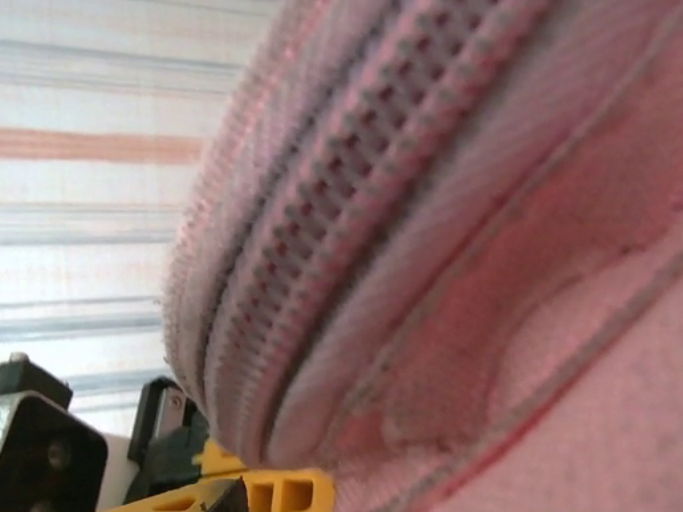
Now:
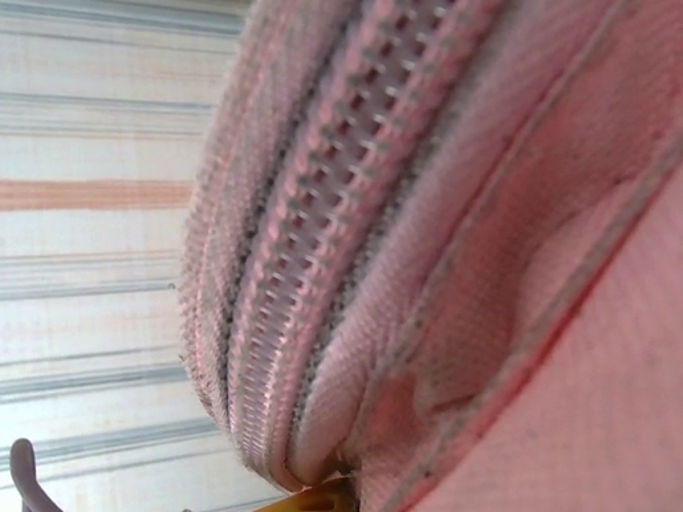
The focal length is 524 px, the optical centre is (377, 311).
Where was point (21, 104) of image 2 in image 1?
[45, 55]
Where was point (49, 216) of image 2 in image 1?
[70, 166]
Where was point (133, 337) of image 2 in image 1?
[146, 285]
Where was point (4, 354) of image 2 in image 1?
[26, 295]
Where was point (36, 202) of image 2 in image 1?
[57, 152]
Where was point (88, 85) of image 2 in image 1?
[108, 39]
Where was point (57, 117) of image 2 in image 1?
[79, 69]
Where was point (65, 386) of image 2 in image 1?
[82, 328]
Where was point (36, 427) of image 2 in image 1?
[56, 364]
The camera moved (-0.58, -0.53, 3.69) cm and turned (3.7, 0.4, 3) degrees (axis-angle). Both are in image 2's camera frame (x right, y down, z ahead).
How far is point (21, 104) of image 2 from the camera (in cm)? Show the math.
Match in image 1: (45, 55)
Lens distortion: small
Corrected for the turn = (45, 55) rotated by (-3.7, -0.4, -3) degrees = (37, 112)
Parallax in x = 37 − 21 = 16 px
Pixels from centre = 37 − 377 = -340 px
Depth = (focal length × move right − pixels from centre × move ahead) ÷ parallax = (524 × (-0.58) − (-340) × 3.69) ÷ 16 = (-303.92 − (-1254.6)) ÷ 16 = 950.68 ÷ 16 = 59.4 cm
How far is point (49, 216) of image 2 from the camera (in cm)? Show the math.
Match in image 1: (70, 166)
Lens distortion: small
Corrected for the turn = (70, 166) rotated by (-3.7, -0.4, -3) degrees = (63, 217)
Parallax in x = 63 − 49 = 14 px
Pixels from centre = 63 − 377 = -314 px
Depth = (focal length × move right − pixels from centre × move ahead) ÷ parallax = (524 × (-0.58) − (-314) × 3.69) ÷ 14 = (-303.92 − (-1158.66)) ÷ 14 = 854.74 ÷ 14 = 61.1 cm
